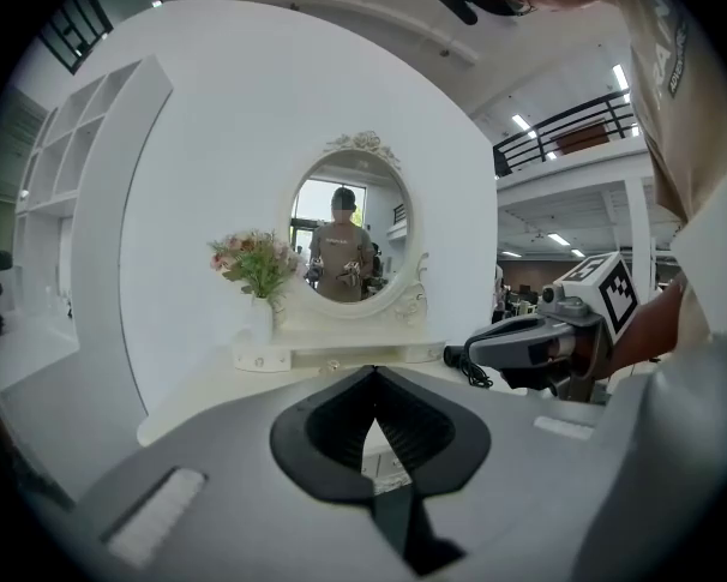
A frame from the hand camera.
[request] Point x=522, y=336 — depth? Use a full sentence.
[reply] The camera sees point x=522, y=336 at a depth of 13.3 cm.
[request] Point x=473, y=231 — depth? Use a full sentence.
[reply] The camera sees point x=473, y=231 at a depth of 82.1 cm.
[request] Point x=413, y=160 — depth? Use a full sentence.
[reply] The camera sees point x=413, y=160 at a depth of 63.2 cm.
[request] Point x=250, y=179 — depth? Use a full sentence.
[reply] The camera sees point x=250, y=179 at a depth of 50.3 cm.
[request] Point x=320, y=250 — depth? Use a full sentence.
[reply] The camera sees point x=320, y=250 at a depth of 63.3 cm.
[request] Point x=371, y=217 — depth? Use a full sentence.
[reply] The camera sees point x=371, y=217 at a depth of 66.7 cm.
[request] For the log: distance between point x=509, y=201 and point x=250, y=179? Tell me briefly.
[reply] Straight-line distance, point x=509, y=201 to point x=250, y=179: 353.5 cm.
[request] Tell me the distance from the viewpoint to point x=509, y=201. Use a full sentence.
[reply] The z-distance from the camera to point x=509, y=201 is 230.2 cm.
